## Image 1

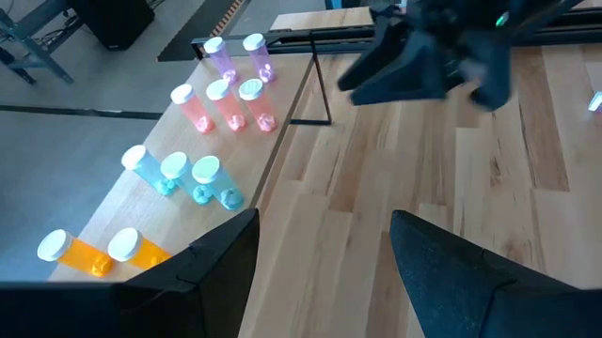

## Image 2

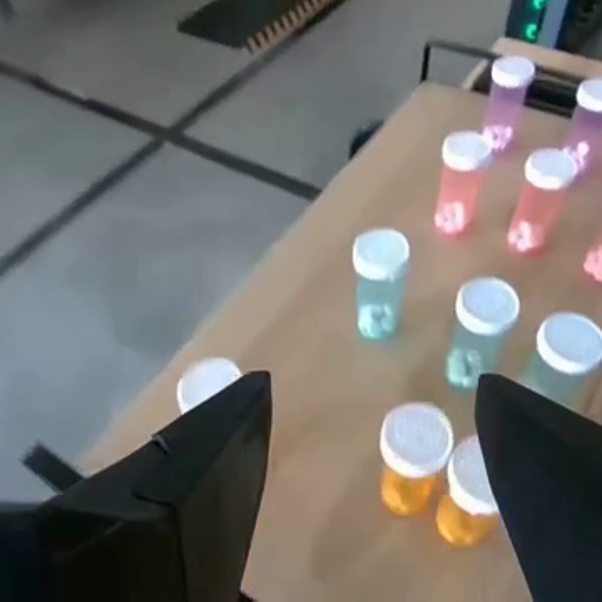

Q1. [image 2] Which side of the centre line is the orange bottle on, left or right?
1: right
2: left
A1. 1

